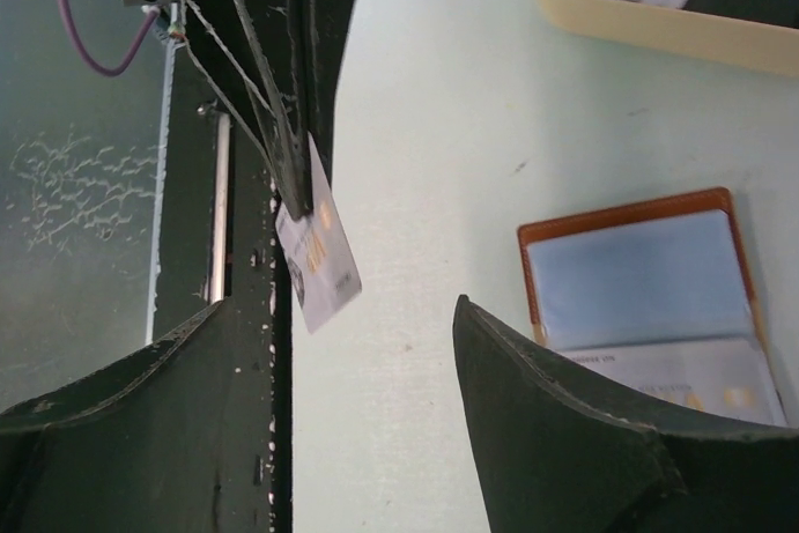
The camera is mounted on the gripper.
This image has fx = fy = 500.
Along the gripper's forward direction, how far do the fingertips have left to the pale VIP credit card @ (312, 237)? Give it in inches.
1.5 in from the fingertips.
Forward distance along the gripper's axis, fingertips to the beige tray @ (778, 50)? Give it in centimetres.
About 14.5 cm along the axis.
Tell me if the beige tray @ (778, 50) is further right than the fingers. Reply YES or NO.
YES
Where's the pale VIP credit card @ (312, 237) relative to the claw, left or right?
The answer is left.
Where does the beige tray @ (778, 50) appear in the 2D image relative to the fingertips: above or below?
The beige tray @ (778, 50) appears above the fingertips in the 2D image.
